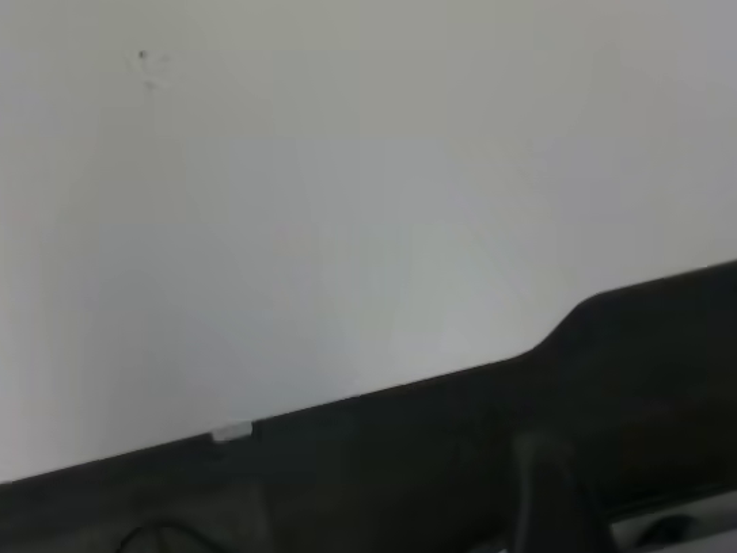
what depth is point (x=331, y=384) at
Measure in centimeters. Approx. 50.1 cm
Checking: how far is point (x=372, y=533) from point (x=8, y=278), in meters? Approx. 0.959 m
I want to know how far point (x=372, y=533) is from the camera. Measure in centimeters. Approx. 134.3 cm
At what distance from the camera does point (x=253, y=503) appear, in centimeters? Approx. 132.4 cm
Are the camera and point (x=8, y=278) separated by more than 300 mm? Yes
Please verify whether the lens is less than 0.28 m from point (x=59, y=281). No
